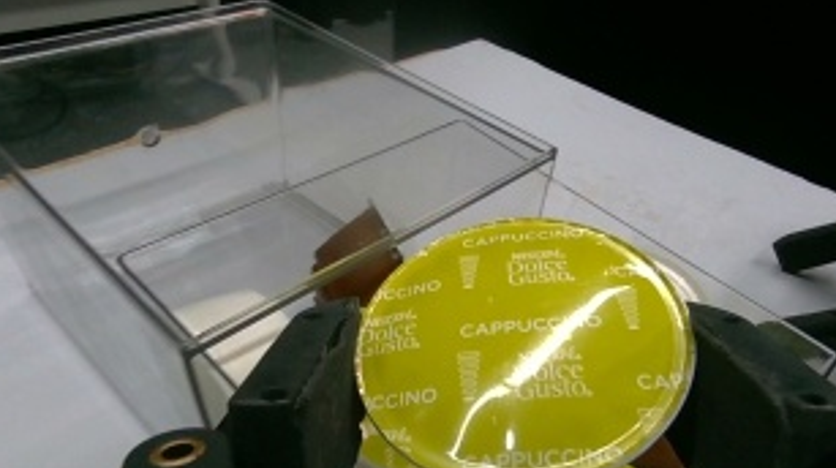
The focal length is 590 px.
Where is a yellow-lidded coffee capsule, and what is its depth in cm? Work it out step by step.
Pixel: (524, 357)
Edge pixels: (358, 357), (693, 357)
Size in the image = 693 − 358 = 335 px
Physical size ≈ 5.1 cm
Distance = focal length × physical size ÷ size in the image = 590 × 5.1 ÷ 335 = 9.0 cm
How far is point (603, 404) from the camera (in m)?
0.084
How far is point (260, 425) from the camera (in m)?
0.071
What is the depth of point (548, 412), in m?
0.084
